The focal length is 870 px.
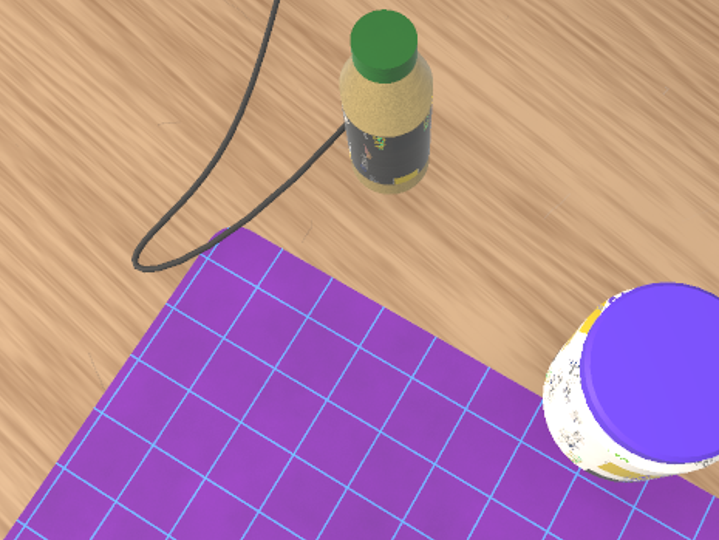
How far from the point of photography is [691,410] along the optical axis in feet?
1.161

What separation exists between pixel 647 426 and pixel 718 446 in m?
0.029

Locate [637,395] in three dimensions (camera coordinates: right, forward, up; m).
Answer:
(0.115, 0.357, -0.052)

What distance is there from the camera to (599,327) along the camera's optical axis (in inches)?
14.40

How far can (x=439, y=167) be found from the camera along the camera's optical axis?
1.660 ft

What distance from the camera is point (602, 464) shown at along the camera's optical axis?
15.92 inches

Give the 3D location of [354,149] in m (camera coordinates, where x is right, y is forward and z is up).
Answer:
(-0.002, 0.463, 0.064)

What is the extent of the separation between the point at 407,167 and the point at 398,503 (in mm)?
177

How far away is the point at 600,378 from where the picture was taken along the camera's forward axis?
360mm

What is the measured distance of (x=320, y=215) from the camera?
19.75 inches

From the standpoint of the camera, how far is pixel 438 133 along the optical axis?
512mm

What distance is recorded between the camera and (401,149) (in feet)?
1.459

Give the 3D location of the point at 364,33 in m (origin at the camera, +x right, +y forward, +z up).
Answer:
(0.002, 0.386, 0.105)

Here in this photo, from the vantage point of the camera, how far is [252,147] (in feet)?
1.692
